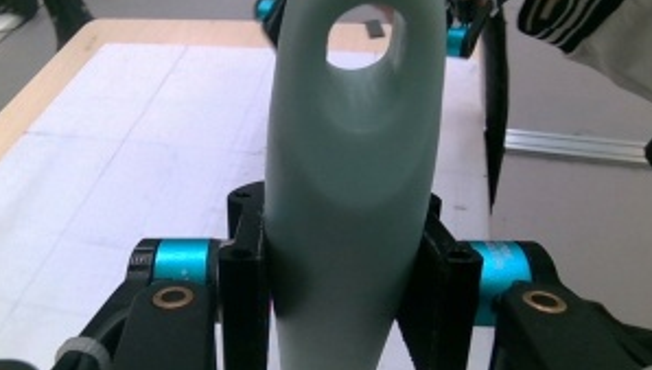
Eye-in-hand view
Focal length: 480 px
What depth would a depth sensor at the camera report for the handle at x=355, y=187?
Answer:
I'd say 3.1 in.
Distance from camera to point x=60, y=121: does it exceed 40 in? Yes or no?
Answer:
No
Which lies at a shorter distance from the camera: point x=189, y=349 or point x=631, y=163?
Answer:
The closer one is point x=189, y=349.
